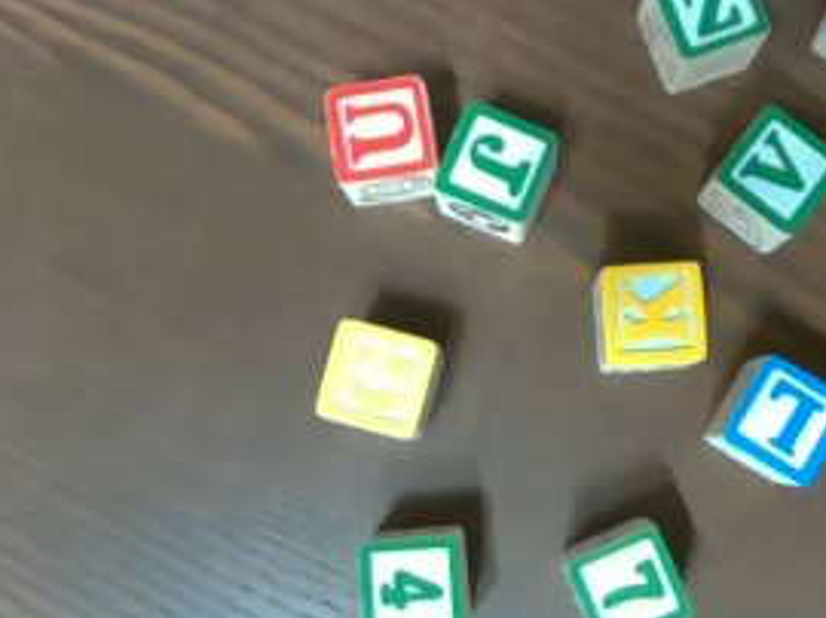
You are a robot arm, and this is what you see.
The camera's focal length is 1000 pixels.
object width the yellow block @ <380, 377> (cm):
3
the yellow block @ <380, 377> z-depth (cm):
29
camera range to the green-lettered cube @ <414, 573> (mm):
291
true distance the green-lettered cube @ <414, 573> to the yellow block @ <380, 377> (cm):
6
